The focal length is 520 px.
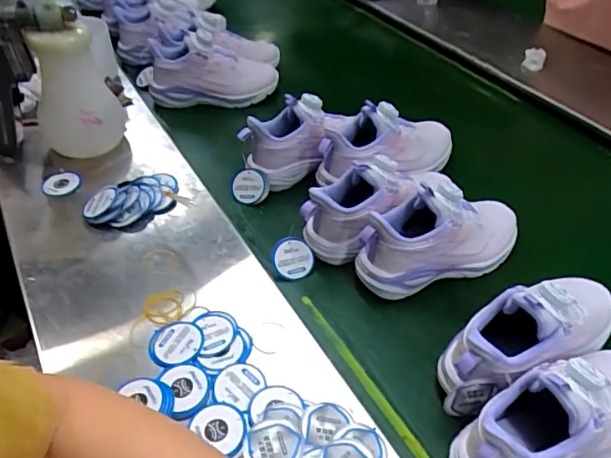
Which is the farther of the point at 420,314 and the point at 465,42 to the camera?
the point at 465,42

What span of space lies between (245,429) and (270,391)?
0.04 metres

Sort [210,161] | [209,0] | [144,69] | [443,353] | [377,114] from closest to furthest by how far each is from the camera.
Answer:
1. [443,353]
2. [377,114]
3. [210,161]
4. [144,69]
5. [209,0]

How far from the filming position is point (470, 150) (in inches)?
44.04

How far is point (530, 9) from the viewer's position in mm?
1026

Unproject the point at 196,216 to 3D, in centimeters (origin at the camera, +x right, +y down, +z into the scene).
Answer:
(-13.0, -1.5, 61.6)

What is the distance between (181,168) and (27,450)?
445 mm

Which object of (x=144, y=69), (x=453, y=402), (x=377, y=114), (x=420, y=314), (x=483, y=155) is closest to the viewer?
(x=453, y=402)

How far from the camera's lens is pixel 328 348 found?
524mm

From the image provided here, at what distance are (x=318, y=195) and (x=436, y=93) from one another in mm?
575

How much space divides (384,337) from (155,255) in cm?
27.0

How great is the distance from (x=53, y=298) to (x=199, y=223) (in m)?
0.17

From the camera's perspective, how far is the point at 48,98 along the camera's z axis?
0.67m

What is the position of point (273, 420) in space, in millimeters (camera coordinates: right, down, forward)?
(-27, 162, 437)

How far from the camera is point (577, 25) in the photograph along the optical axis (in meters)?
0.89

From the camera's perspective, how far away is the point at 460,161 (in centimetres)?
115.5

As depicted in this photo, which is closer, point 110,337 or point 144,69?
point 110,337

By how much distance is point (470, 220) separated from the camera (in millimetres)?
563

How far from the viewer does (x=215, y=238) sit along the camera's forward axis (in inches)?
23.52

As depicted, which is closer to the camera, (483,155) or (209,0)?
(209,0)

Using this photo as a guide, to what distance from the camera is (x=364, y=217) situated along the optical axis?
1.831 ft

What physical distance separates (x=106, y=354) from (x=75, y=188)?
23.7 cm

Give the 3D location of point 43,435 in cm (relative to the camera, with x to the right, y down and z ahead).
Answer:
(-14.9, 11.7, 29.4)
